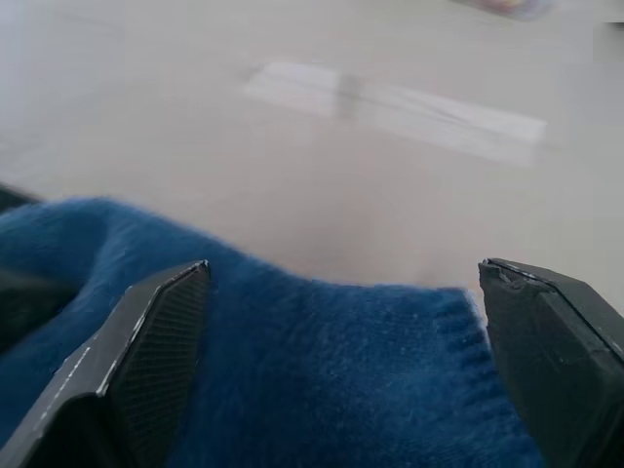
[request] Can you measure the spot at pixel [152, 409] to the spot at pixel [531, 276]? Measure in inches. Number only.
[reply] 3.1
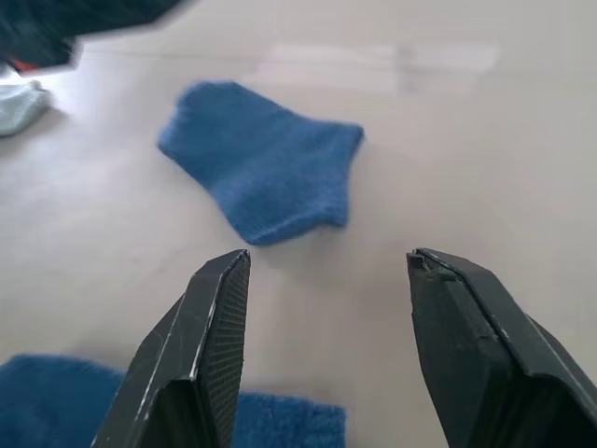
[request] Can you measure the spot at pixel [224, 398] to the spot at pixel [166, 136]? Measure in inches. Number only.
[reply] 8.0
